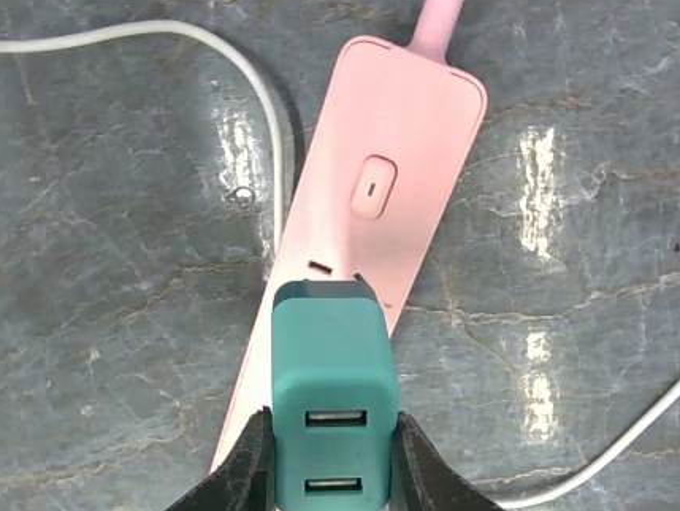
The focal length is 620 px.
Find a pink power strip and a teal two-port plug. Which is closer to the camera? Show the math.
Pink power strip: at (401, 116), depth ≈ 17.9 cm
Teal two-port plug: at (335, 368), depth ≈ 12.4 cm
Comparison: 12.4 < 17.9
Answer: teal two-port plug
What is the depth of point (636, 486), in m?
0.246
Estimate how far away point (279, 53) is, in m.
0.206
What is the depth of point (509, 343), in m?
0.232
